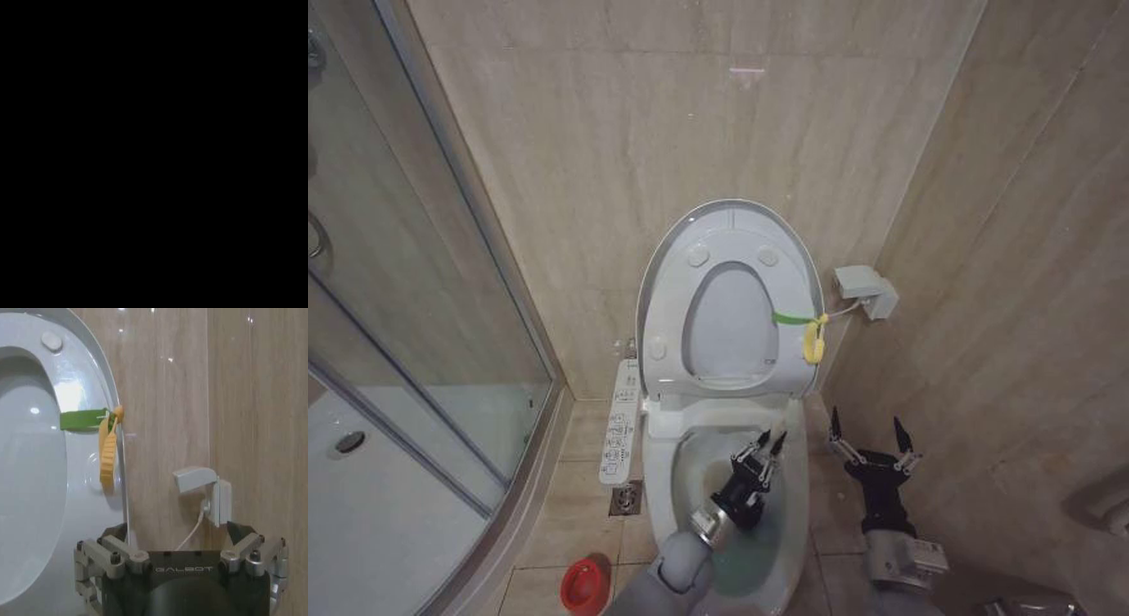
(1) Give me the range from the camera to pixel 115,434. Use metres. Format: JSON
Solution: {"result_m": 0.295}
(2) From the camera, how far is pixel 14,392, in metres? Format: JSON
Solution: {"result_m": 0.394}
(3) distance the green strip near 81,418 and pixel 98,509
Use metres. Format: JSON
Solution: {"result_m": 0.108}
(4) Tell me how far into the scene the green strip near 81,418 sits, measured from the camera. Use metres. Format: JSON
Solution: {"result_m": 0.326}
